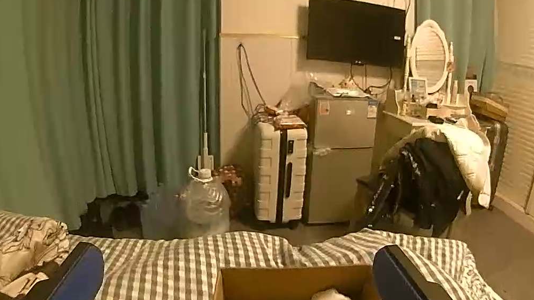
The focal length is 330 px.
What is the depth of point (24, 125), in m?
1.268
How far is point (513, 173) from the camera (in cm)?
188.7
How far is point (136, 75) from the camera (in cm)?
209.8
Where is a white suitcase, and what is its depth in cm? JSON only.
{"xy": [281, 150], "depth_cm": 181.5}
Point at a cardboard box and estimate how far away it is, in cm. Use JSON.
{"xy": [257, 294], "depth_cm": 45.5}
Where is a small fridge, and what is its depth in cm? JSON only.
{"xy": [343, 123], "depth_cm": 185.6}
